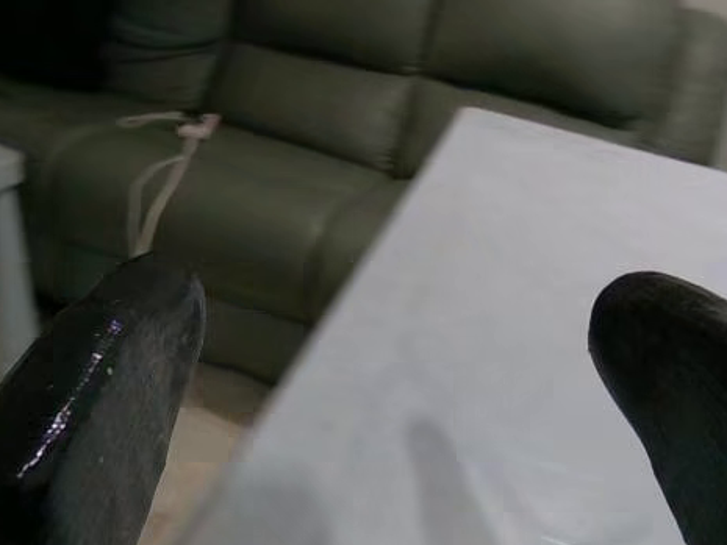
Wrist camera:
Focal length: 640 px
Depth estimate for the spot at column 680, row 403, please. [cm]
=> 8.1 cm.
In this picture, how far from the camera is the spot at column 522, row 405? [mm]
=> 248 mm.
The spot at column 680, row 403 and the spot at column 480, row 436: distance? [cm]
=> 15.1 cm.
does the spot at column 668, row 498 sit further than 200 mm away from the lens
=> No.
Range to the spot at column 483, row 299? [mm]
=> 322 mm.
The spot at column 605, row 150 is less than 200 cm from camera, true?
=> Yes.
